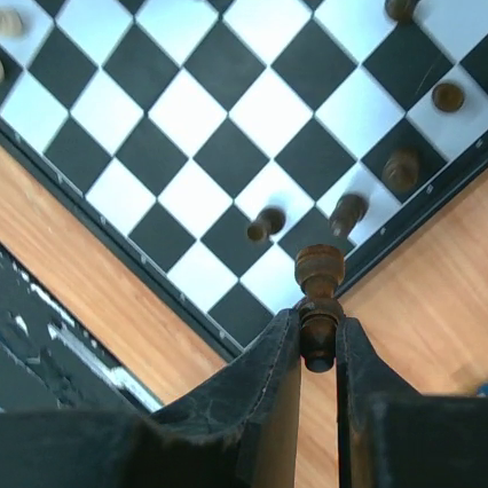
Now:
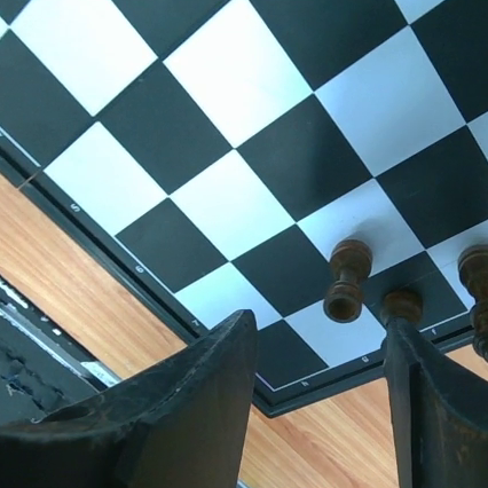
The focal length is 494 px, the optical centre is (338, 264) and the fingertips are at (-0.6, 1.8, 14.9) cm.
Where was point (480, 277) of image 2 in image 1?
[346, 214]
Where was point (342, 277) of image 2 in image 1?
[271, 234]
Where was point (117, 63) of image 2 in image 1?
[123, 120]
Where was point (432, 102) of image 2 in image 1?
[292, 105]
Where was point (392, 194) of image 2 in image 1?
[285, 168]
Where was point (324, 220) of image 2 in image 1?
[250, 195]
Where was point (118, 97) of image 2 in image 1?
[125, 141]
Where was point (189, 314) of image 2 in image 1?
[177, 290]
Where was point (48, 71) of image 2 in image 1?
[88, 134]
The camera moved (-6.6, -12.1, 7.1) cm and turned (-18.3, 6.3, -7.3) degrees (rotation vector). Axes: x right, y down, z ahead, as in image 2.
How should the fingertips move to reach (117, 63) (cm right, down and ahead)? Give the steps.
In image 1: (123, 120)
Lens distortion: small
With the camera's turn undone = (123, 120) rotated by (18.3, -6.3, 7.3) degrees = (44, -132)
Disparity in y = -132 - 63 = -195 px
Pixels from centre = -132 - 264 = -396 px
Depth = (focal length × move down - pixels from centre × move ahead) / disparity = (494 × (-12.1) - (-396) × 7.1) / (-195) = (-5977.4 - (-2811.6)) / (-195) = -3165.8 / (-195) = 16.2 cm
Right of the camera = (x - centre x) × depth / focal length = (117 - 338) × 16.2 / 494 = -7.2 cm
Down from the camera = (y - centre y) × depth / focal length = (63 - 264) × 16.2 / 494 = -6.6 cm
Offset = (right, down, depth) - fingertips = (-7.2, -6.6, 16.2) - (-0.6, 1.8, 14.9) = (-6.6, -8.4, 1.3) cm
Between the fingers? no
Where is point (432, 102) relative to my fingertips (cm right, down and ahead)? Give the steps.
In image 1: (292, 105)
Lens distortion: small
With the camera's turn undone = (292, 105) rotated by (18.3, -6.3, 7.3) degrees = (259, -111)
Disparity in y = -111 - 102 = -213 px
Pixels from centre = -111 - 264 = -375 px
Depth = (focal length × move down - pixels from centre × move ahead) / disparity = (494 × (-12.1) - (-375) × 7.1) / (-213) = (-5977.4 - (-2662.5)) / (-213) = -3314.9 / (-213) = 15.6 cm
Right of the camera = (x - centre x) × depth / focal length = (432 - 338) × 15.6 / 494 = 3.0 cm
Down from the camera = (y - centre y) × depth / focal length = (102 - 264) × 15.6 / 494 = -5.1 cm
Offset = (right, down, depth) - fingertips = (3.0, -5.1, 15.6) - (-0.6, 1.8, 14.9) = (3.6, -6.9, 0.7) cm
Between the fingers? no
